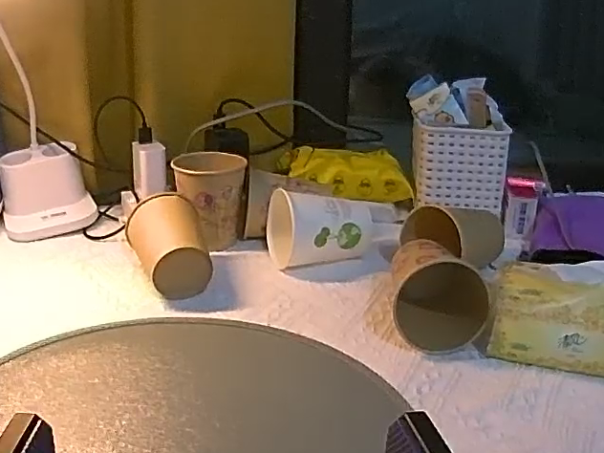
[request] How wide do my fingers need to spread to hold the brown cup near (161, 227) (inches)?
[reply] 2.2
[request] what's the real distance the brown cup near (161, 227) to the desk lamp near (49, 202)
(Unit: inches)
[reply] 7.7
[request] Which one is closer to the lens, the brown cup near (161, 227) or the desk lamp, in this image?
[reply] brown cup
[request] How far does the brown cup near (161, 227) extend at its longest (inches)?
[reply] 3.7
